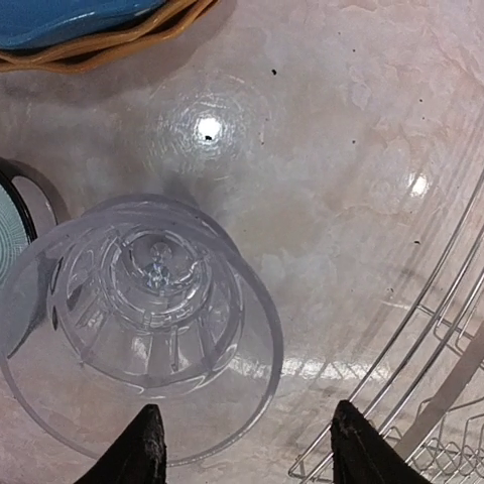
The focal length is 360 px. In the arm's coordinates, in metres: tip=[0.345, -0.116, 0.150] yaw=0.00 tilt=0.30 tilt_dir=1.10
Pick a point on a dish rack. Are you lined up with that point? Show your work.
Dish rack: pixel (467, 405)
Where the gripper would land: (215, 282)
Error right in the picture ≈ 0.253 m
Error up in the picture ≈ -0.162 m
Picture right, in the arm's axes = (cos(yaw), sin(yaw)) = (cos(0.00), sin(0.00)) = (1.000, 0.000)
Picture up, in the arm's axes = (-sin(yaw), cos(yaw)) = (0.000, 1.000)
Move = error right * picture right + error up * picture up = 0.253 * (1.000, 0.000) + (-0.162) * (0.000, 1.000) = (0.253, -0.162) m
Goal = tip + move = (0.345, -0.116) + (0.253, -0.162) = (0.598, -0.278) m
Length of the move = sqrt(0.253^2 + (-0.162)^2) = 0.300 m
Lined up (within 0.02 m)? 0.300 >= 0.02, so no
